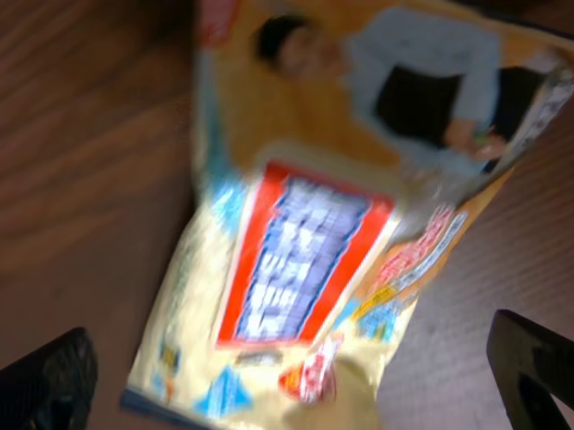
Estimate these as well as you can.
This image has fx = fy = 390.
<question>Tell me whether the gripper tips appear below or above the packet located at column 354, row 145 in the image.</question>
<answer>below</answer>
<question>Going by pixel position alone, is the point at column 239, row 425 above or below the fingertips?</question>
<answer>below</answer>
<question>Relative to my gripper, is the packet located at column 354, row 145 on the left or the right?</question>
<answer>right</answer>
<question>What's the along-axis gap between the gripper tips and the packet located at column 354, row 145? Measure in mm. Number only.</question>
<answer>42</answer>
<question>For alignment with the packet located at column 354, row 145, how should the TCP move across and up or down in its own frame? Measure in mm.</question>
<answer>22 right; 42 up</answer>
